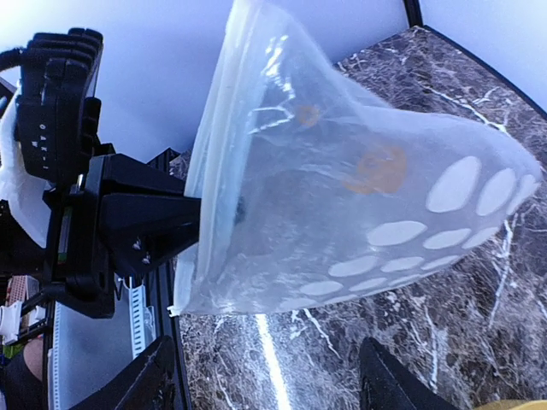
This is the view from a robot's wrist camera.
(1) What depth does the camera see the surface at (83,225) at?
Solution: 11.4 centimetres
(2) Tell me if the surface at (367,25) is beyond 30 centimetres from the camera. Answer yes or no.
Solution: yes
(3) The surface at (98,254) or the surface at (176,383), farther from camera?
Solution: the surface at (176,383)
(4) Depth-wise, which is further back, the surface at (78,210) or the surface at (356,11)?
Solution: the surface at (356,11)
